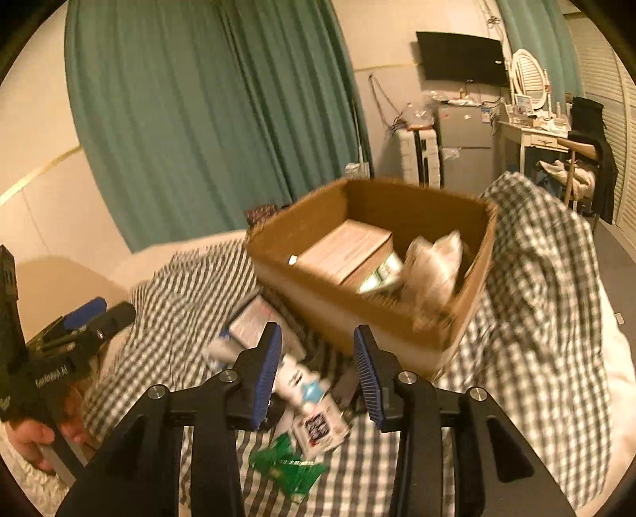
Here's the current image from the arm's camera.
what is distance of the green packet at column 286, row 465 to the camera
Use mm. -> 201 millimeters
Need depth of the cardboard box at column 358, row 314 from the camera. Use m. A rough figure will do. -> 0.22 meters
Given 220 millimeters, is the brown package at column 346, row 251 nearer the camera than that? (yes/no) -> no
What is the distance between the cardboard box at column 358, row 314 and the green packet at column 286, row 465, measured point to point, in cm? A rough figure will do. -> 19 centimeters
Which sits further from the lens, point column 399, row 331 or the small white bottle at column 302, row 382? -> the small white bottle at column 302, row 382
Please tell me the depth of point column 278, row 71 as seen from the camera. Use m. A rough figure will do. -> 1.59 meters
